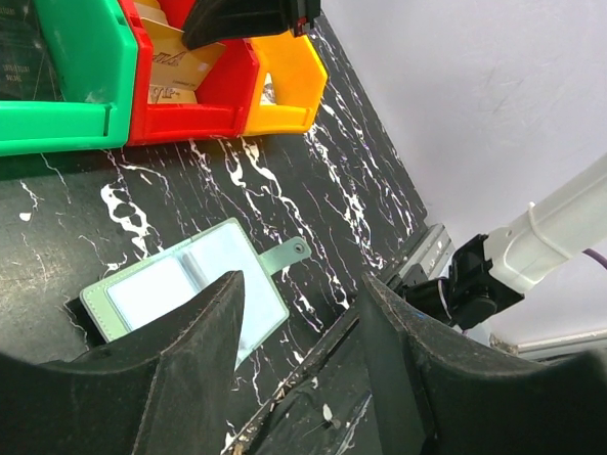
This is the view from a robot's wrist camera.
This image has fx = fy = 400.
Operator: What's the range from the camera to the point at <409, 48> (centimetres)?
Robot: Its depth is about 70.4 centimetres.
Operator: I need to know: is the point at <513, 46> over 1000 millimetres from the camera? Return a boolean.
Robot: False
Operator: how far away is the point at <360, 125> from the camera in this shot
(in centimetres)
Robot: Roughly 67.1 centimetres.
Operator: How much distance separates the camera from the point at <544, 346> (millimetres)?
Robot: Close to 742 millimetres.
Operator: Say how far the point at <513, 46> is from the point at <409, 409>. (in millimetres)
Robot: Estimated: 705 millimetres.
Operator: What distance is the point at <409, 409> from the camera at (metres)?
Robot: Somewhere near 0.077 metres.
